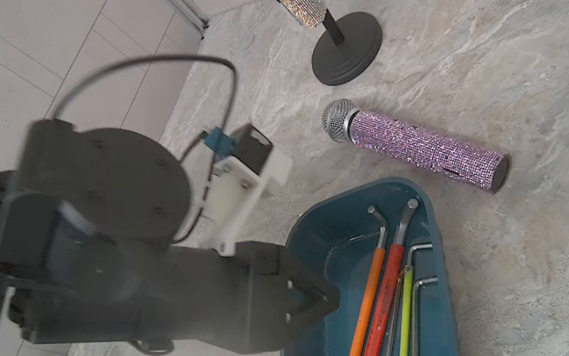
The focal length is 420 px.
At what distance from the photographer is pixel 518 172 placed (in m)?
0.41

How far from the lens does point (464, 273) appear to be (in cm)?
40.1

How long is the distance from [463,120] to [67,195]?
0.42m

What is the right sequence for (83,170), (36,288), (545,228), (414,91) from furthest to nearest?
(414,91), (545,228), (36,288), (83,170)

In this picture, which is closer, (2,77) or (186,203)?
(186,203)

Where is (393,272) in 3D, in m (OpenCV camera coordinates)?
(0.116, 0.094, 0.430)

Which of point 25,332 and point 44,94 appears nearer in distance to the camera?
point 25,332

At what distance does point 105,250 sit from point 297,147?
1.497 ft

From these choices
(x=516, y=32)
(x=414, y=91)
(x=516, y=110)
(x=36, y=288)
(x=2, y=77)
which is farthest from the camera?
(x=2, y=77)

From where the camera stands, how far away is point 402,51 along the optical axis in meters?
0.60

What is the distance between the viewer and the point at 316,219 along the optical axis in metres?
0.48

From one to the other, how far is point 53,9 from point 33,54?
8.9cm

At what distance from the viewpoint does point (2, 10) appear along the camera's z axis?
793 millimetres

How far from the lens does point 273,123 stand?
70.8 centimetres

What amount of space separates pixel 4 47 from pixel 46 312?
70.5 cm

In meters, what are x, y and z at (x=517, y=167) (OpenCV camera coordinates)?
(0.241, -0.009, 0.412)

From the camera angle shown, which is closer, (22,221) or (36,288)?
(22,221)

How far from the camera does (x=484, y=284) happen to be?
0.38 meters

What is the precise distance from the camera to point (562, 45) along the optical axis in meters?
0.44

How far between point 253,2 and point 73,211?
0.84 meters

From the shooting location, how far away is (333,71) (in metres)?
0.65

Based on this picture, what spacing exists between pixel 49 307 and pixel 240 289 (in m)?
0.10

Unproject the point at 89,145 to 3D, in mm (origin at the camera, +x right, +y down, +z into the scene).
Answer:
(-87, -13, 207)
